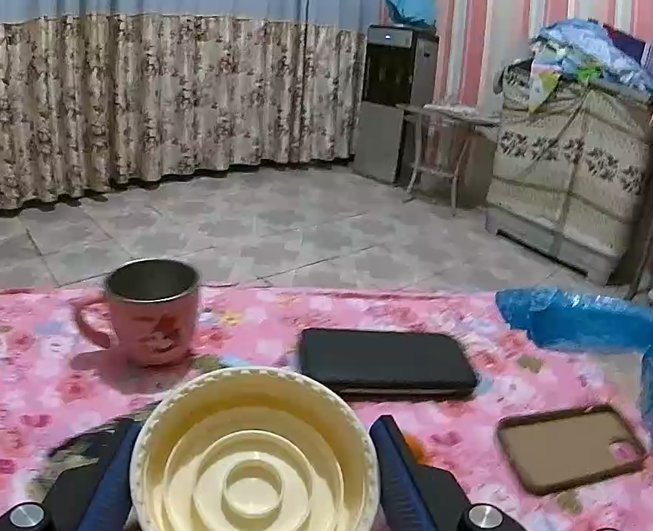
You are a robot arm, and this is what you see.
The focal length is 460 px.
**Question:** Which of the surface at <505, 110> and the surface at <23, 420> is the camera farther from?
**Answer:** surface at <505, 110>

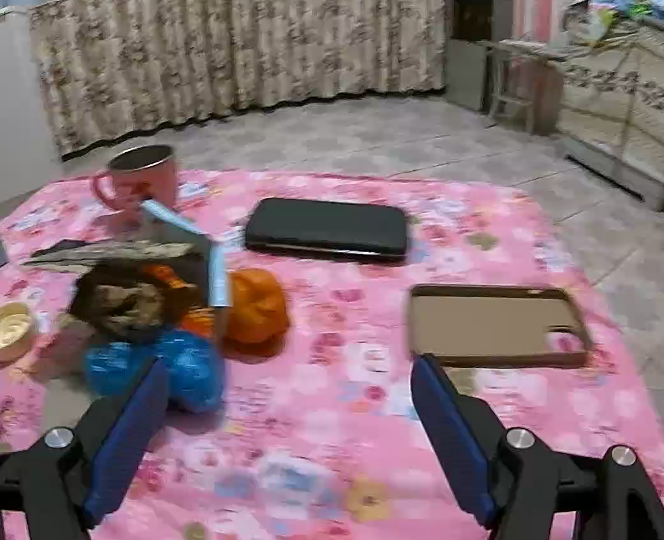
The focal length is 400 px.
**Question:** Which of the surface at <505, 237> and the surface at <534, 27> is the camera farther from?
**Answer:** surface at <534, 27>

